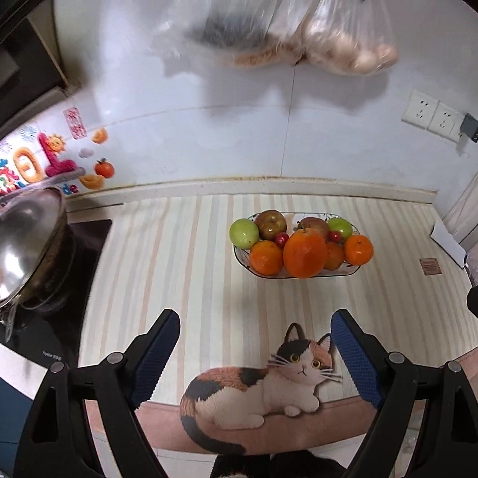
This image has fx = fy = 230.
The striped cloth at [167, 253] lies, in relation to the green apple at [243, 229], on the left side of it in the image.
In the frame, the small red fruit at [282, 238] relative to the striped cloth at [167, 253] is on the right.
Horizontal move in the image needed to bring the striped cloth at [167, 253] to the brownish apple at [271, 223]: right.
